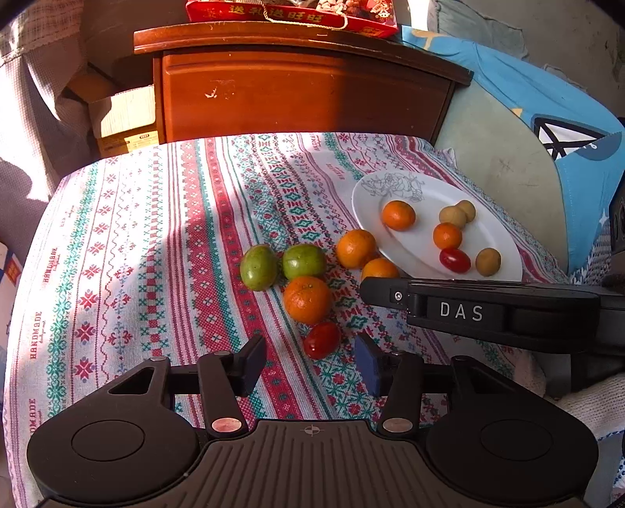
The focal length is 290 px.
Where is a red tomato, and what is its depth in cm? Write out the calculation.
Location: (320, 340)
Edge pixels: (304, 352), (338, 329)
Apparent size = √((338 − 304)² + (352 − 329)²) = 41 px
True size ≈ 2.6 cm
Depth = focal length × true size ÷ apparent size = 290 × 2.6 ÷ 41 = 18.4 cm
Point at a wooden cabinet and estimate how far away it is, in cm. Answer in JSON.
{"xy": [305, 90], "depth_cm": 33.6}
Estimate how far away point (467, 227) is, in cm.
30.8
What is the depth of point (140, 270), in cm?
19.7
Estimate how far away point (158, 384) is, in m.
0.07
